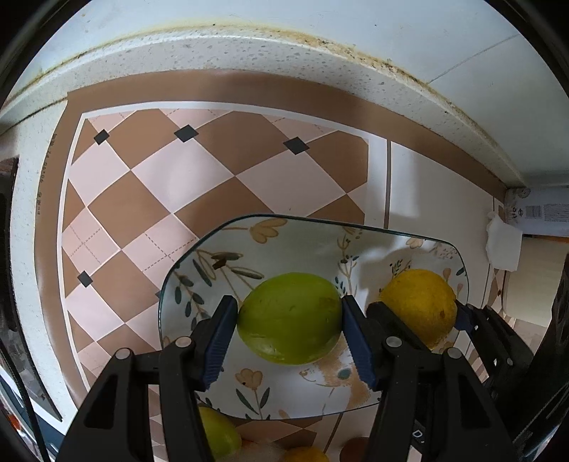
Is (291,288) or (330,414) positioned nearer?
(291,288)

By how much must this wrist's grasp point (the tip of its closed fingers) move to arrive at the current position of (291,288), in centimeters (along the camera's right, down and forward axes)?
(0.2, -1.2, -2.5)

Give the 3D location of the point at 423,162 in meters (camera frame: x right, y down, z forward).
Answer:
(0.134, -0.078, 0.173)

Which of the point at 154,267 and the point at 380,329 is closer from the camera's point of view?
the point at 380,329

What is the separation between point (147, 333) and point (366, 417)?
0.827 feet

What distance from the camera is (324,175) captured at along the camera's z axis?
154 millimetres

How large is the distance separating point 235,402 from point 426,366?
5.46 inches

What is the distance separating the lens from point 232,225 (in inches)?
4.62

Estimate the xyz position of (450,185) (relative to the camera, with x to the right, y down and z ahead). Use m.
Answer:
(0.180, -0.062, 0.183)

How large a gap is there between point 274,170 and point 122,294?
0.489 feet

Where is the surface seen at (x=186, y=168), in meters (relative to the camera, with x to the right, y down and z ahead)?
(-0.070, -0.051, 0.134)

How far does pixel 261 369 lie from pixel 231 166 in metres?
0.152

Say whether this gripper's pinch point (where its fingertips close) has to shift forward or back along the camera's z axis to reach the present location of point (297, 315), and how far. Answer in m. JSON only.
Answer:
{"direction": "back", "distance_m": 0.031}

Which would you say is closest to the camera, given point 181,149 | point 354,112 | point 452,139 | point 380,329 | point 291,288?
point 380,329

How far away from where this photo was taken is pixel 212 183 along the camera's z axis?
0.139 metres

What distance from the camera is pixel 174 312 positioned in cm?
11.7

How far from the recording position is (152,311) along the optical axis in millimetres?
135

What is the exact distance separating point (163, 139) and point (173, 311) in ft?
0.396

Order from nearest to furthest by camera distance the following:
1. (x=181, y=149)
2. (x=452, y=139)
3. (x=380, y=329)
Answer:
(x=380, y=329) < (x=181, y=149) < (x=452, y=139)

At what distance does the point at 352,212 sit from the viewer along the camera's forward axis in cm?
16.0

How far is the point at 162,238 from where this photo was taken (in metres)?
0.134

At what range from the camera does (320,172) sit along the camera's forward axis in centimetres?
15.3

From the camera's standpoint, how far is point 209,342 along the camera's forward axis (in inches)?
3.04

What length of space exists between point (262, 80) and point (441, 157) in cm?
19.5

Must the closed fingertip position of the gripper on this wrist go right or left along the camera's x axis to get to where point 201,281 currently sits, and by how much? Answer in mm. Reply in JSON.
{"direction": "left", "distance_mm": 52}

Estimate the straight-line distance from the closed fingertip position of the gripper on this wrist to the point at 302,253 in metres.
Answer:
0.031

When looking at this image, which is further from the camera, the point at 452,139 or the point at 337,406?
the point at 452,139
